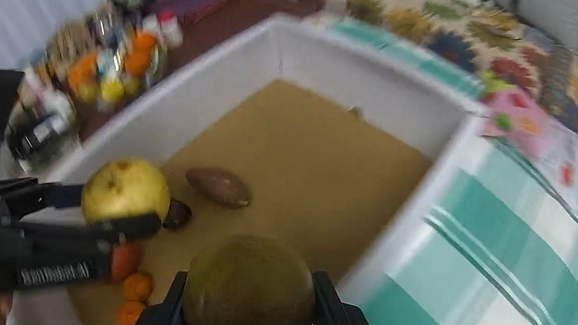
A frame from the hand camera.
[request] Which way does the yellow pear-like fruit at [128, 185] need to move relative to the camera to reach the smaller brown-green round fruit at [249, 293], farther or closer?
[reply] closer
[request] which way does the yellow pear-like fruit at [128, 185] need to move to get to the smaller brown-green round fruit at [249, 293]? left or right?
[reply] right
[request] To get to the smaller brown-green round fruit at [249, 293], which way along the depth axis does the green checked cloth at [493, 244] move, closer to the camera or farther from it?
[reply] closer
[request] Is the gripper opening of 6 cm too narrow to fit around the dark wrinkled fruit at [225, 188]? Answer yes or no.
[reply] no
